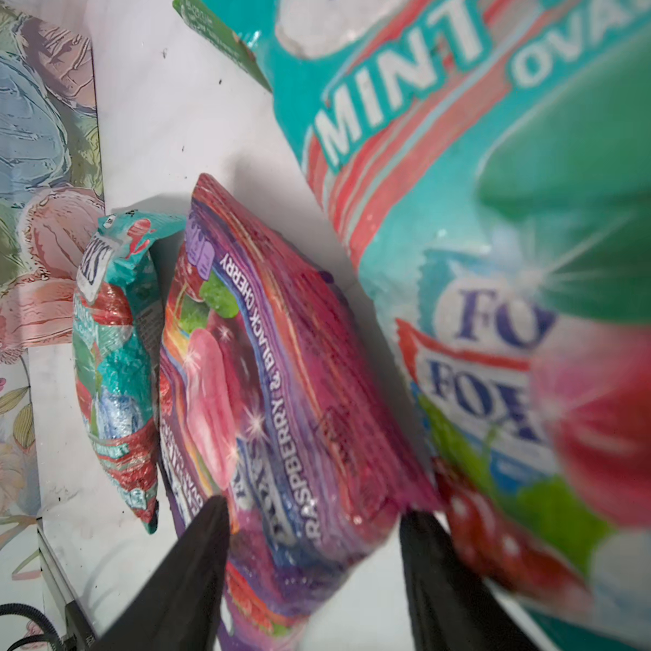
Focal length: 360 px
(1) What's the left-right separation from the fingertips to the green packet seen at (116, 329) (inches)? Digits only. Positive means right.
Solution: -3.3
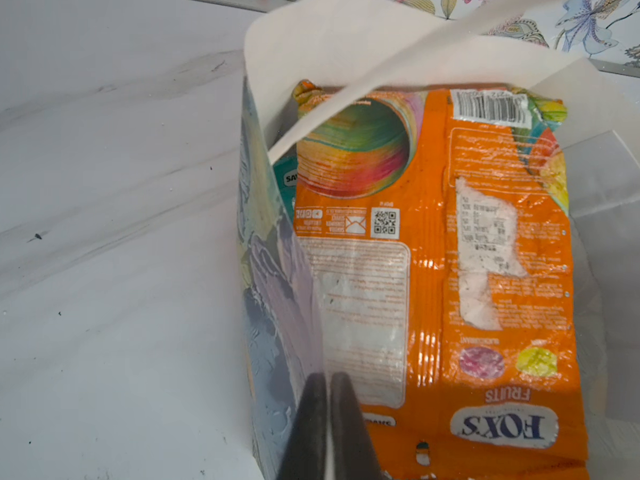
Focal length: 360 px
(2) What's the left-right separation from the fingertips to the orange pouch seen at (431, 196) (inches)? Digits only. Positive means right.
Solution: 1.8
